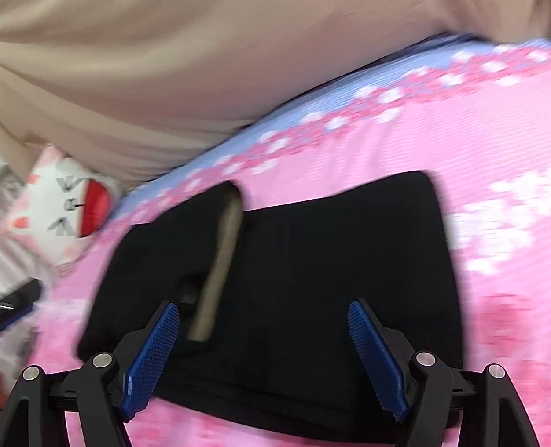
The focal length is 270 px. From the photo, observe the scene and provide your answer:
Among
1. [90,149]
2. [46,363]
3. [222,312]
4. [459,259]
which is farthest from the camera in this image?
[90,149]

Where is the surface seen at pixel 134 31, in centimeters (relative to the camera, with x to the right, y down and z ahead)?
(-23.4, -33.5, 33.6)

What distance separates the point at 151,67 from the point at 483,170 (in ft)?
1.642

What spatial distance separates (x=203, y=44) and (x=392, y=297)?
0.433m

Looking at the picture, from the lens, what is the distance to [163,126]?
547 mm

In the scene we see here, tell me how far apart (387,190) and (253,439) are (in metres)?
0.197

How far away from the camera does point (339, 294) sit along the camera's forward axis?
0.165 metres

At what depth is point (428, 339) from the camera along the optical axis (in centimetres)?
11.2

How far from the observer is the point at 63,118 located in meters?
0.523

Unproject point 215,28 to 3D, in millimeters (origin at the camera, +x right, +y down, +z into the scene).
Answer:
(-88, -303, 337)

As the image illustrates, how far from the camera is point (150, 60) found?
38.0cm

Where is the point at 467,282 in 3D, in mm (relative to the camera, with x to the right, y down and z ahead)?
(112, 33, 127)

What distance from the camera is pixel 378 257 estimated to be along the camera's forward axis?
167mm

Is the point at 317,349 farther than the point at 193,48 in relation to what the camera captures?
No

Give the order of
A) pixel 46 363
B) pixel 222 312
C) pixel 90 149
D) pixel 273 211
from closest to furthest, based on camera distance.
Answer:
pixel 222 312 < pixel 273 211 < pixel 46 363 < pixel 90 149

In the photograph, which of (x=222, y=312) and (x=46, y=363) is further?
(x=46, y=363)

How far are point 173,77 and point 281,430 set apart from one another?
1.664 feet

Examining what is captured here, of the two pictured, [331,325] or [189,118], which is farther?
[189,118]

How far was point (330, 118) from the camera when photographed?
391mm

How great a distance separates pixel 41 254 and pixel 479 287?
3.304 ft

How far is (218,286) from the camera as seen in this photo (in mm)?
227

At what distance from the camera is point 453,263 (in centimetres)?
13.8

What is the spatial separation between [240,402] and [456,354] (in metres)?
0.126
